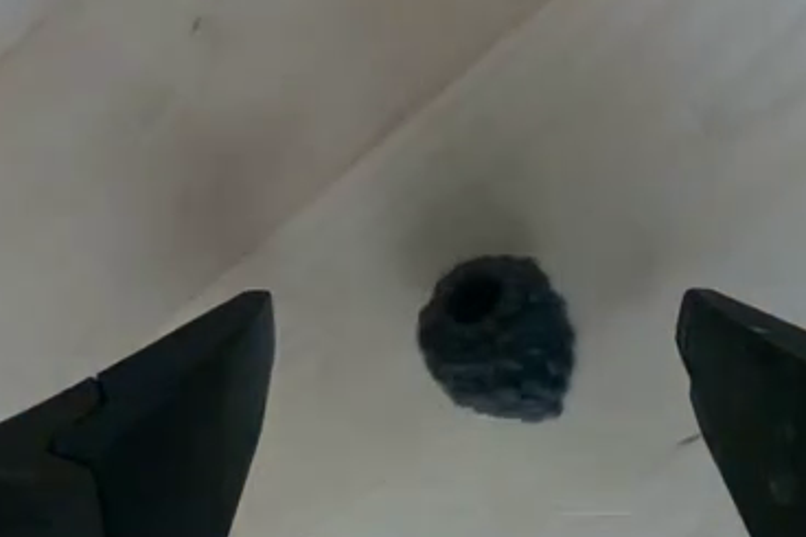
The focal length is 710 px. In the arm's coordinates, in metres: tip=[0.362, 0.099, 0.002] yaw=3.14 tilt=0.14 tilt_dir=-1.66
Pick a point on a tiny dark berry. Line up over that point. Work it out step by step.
Tiny dark berry: at (496, 336)
Going straight down, the gripper lands at: (456, 321)
Gap right in the picture ≈ 0.004 m
Gap up in the picture ≈ 0.001 m
Picture right, in the arm's axes = (cos(yaw), sin(yaw)) = (cos(3.14), sin(3.14)) = (-1.000, 0.002)
Picture up, in the arm's axes = (-sin(yaw), cos(yaw)) = (-0.002, -1.000)
Move = gap right × picture right + gap up × picture up = 0.004 × (-1.000, 0.002) + 0.001 × (-0.002, -1.000) = (-0.004, -0.001) m
New position = tip + move = (0.362, 0.099) + (-0.004, -0.001) = (0.358, 0.098) m
Length of the move = √((-0.004)² + (-0.001)²) = 0.004 m
Already lined up (within 0.02 m)? 0.004 < 0.02, so yes
